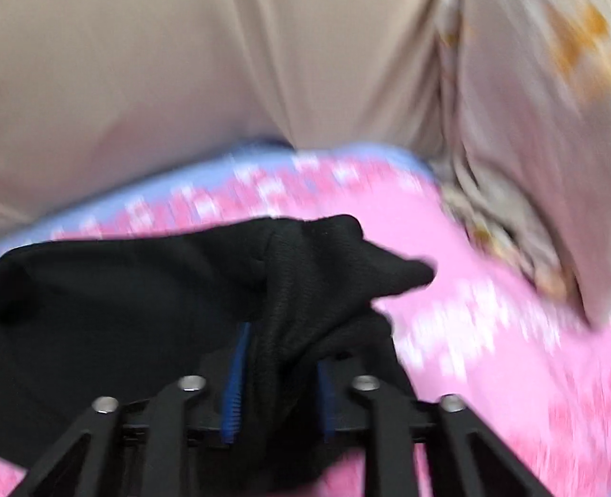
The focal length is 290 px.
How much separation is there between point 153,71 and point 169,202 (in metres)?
0.199

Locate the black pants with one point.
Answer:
(101, 314)

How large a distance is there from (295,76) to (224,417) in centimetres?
40.2

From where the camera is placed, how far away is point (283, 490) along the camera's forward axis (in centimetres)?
11.6

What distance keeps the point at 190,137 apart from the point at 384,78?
31.8cm

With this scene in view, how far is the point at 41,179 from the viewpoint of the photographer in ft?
1.168

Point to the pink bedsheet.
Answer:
(519,370)

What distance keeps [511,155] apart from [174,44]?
45.2cm

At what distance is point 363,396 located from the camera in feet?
0.243

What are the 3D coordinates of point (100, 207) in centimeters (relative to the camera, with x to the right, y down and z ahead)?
(-37.0, -7.7, 43.0)

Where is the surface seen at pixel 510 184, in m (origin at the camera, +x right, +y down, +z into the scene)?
(0.253, -0.078, 0.285)

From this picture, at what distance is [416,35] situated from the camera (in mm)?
312

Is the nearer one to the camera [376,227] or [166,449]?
[166,449]

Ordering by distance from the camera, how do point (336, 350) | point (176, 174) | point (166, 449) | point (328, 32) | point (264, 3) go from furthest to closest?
1. point (176, 174)
2. point (328, 32)
3. point (264, 3)
4. point (336, 350)
5. point (166, 449)

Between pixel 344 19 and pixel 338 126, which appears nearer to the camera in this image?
pixel 344 19

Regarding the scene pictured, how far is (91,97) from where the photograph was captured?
0.957ft

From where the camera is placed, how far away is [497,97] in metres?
0.249

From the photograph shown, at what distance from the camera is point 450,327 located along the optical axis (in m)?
0.191

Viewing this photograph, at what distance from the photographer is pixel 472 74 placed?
0.270m
